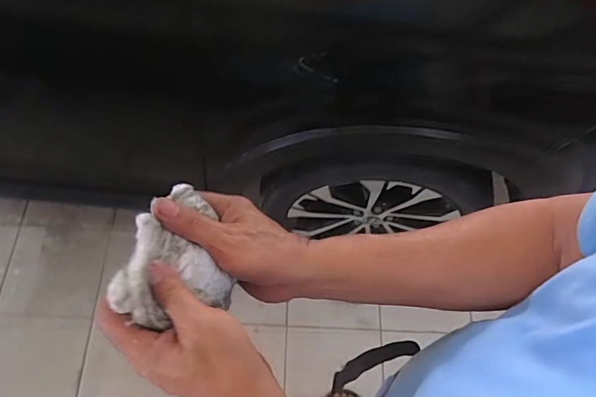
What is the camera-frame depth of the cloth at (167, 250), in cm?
36.1
